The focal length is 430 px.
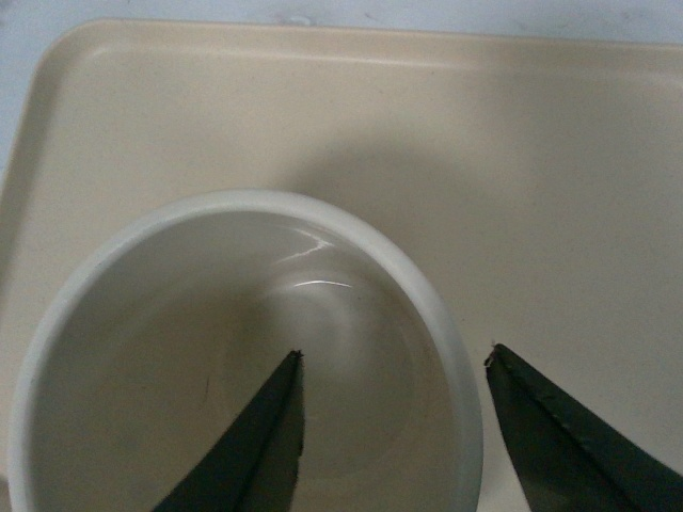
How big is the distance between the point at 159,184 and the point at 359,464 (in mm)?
145

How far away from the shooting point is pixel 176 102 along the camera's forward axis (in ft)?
0.648

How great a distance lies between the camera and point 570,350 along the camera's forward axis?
15.2cm

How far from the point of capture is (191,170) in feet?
0.624

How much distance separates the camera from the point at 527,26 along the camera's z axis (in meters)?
0.177

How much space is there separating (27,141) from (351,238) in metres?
0.196

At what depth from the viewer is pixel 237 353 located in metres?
0.160

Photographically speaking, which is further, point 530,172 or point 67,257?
point 67,257

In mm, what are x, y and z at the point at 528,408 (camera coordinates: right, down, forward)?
(37, 29, 83)

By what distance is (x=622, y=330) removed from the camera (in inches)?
5.93

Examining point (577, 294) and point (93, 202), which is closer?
point (577, 294)

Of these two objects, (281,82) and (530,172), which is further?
(281,82)

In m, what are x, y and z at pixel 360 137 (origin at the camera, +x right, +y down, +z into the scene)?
(0.008, -0.053, 0.180)

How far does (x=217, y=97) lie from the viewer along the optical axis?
0.195 metres

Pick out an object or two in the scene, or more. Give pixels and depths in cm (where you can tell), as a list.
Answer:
- plate (535, 160): 16.7 cm
- mug (160, 353)

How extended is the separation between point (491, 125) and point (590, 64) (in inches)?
1.76

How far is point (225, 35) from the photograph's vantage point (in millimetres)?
198

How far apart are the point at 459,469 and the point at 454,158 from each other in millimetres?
122
